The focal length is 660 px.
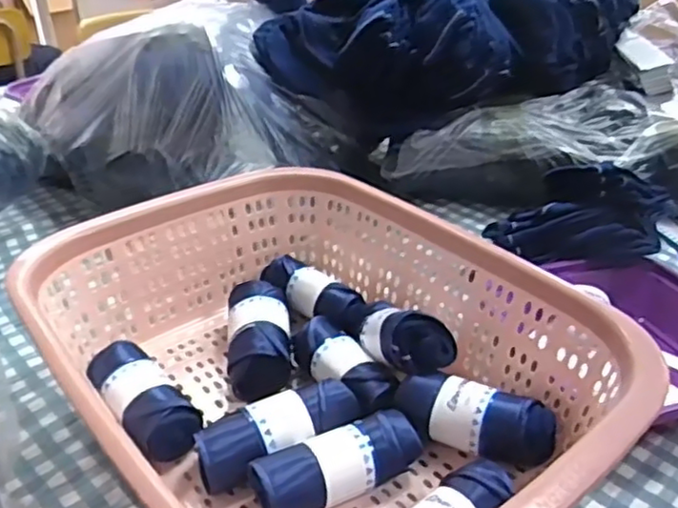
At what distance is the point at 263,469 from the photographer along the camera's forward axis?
374 mm

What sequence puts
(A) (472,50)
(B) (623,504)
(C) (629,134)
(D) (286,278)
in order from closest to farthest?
(B) (623,504) < (D) (286,278) < (A) (472,50) < (C) (629,134)

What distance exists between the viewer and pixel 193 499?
1.339ft

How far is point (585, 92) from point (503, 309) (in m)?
0.44

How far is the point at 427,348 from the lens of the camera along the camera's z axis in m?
0.44

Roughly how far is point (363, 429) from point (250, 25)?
1.572 ft

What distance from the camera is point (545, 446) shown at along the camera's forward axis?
1.300ft

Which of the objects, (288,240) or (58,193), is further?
(58,193)

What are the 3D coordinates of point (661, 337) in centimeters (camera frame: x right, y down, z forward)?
(27.0, 7.0, 54.0)

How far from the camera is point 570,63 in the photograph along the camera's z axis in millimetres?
770

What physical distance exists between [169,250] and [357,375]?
0.623ft

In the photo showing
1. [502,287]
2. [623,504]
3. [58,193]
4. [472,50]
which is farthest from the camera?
[58,193]

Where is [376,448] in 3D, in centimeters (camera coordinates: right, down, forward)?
(2.3, 11.6, 39.8)

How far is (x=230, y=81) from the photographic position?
647 millimetres

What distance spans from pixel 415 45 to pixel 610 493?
44.4 cm

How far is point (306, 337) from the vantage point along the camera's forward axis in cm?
49.0

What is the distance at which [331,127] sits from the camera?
711 mm

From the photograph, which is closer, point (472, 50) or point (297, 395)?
point (297, 395)

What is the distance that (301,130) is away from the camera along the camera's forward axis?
67.9 cm

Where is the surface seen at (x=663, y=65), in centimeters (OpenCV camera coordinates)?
(39.0, -22.7, 77.4)

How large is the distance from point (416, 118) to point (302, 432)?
0.41 meters

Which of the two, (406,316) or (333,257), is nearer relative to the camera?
(406,316)

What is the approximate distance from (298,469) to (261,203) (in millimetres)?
260
